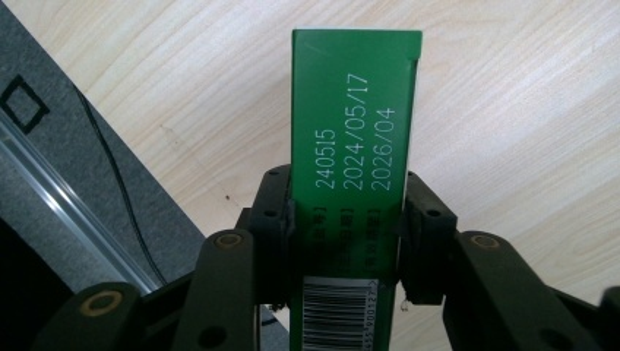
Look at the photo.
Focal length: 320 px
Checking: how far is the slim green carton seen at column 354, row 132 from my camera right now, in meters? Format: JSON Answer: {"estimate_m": 0.081}
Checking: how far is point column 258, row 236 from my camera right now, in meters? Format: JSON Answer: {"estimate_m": 0.077}
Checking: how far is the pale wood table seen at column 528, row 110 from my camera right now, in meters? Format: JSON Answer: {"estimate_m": 0.202}
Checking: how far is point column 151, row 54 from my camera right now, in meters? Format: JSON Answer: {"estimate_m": 0.211}
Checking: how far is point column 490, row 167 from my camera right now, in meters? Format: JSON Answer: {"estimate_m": 0.212}
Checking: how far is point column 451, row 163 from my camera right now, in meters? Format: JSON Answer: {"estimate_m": 0.213}
